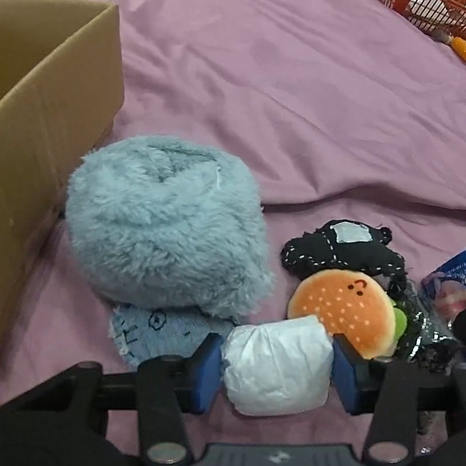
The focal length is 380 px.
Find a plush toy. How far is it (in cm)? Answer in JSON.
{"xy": [348, 302], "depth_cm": 17.6}
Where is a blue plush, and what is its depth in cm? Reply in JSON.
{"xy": [165, 217], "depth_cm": 13.0}
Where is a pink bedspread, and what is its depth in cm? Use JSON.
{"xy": [255, 54], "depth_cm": 31.6}
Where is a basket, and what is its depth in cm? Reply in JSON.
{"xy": [450, 10], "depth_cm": 46.6}
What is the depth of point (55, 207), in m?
0.18
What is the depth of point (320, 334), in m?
0.14
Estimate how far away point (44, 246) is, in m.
0.18
